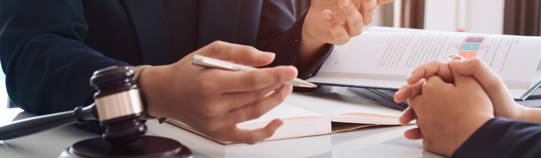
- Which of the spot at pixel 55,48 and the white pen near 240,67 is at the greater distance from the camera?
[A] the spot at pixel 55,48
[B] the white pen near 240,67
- [A]
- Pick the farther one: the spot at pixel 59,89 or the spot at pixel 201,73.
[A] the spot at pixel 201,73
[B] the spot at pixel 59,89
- [B]
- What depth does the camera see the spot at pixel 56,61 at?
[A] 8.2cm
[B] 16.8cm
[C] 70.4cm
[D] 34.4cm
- [C]
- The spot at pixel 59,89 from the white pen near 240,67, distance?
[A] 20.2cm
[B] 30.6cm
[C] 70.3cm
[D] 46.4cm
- [B]
